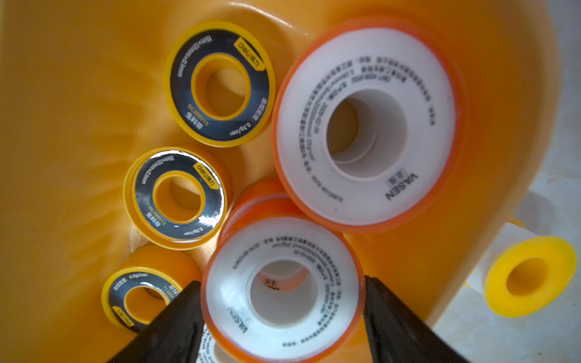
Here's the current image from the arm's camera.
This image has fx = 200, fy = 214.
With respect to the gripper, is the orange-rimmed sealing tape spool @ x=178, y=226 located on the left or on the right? left
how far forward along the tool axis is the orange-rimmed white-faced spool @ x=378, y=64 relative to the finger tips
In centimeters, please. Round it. 2
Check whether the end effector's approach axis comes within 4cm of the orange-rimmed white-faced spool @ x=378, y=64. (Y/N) N
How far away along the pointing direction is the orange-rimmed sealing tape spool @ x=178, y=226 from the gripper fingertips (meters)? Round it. 0.03
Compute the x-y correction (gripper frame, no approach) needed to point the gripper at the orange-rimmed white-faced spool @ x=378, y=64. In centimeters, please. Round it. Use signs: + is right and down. 3, -9
